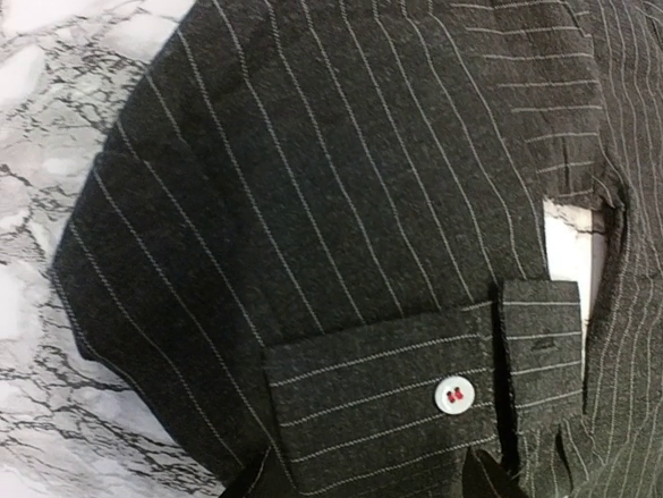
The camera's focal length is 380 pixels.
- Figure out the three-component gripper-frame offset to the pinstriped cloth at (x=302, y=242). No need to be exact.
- Left 0.02 m; up 0.05 m; forward 0.03 m.
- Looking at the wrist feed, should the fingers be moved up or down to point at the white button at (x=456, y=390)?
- Up.
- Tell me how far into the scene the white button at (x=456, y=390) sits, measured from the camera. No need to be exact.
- 0.10 m.
